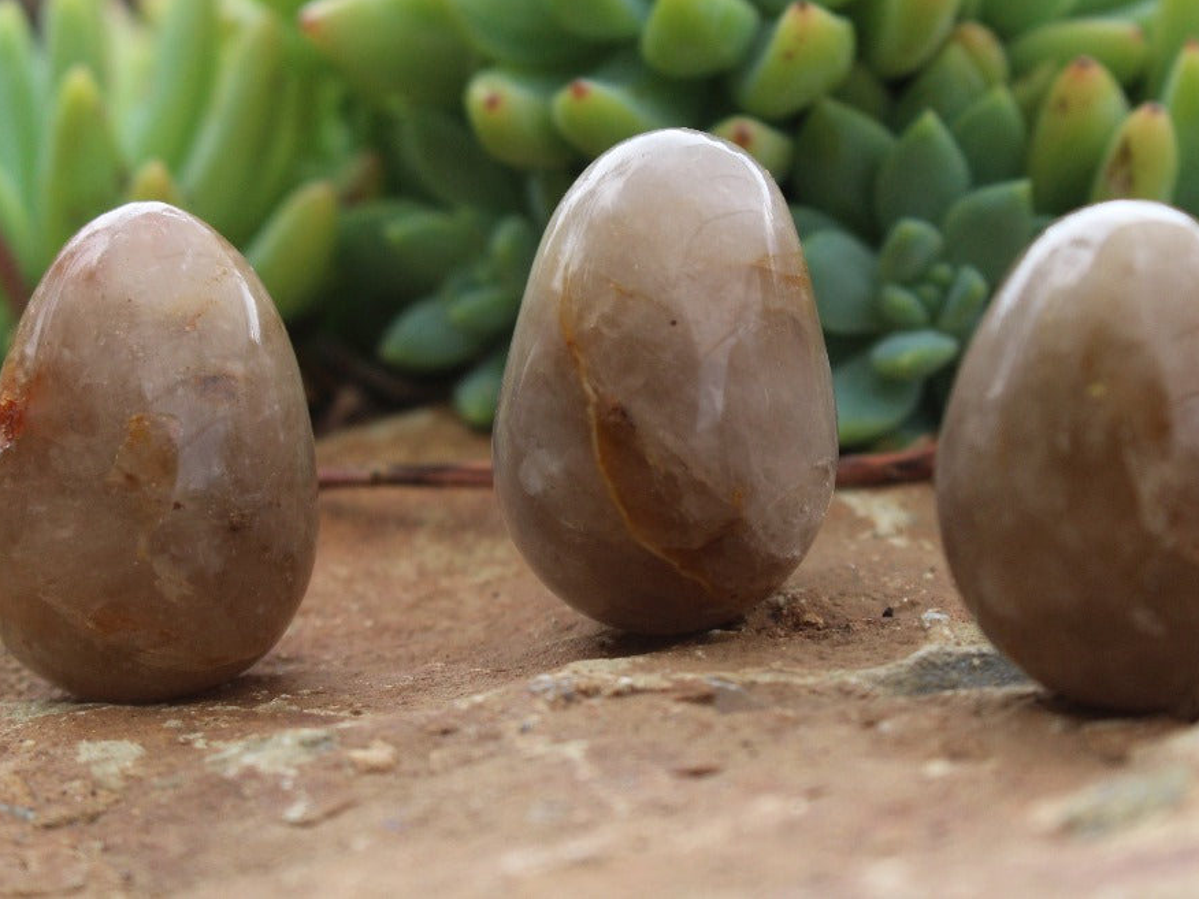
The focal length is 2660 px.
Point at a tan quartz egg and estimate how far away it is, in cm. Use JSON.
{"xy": [1131, 465], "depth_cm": 23.4}
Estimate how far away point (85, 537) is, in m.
0.263
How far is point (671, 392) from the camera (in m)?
0.257
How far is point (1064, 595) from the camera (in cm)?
23.7
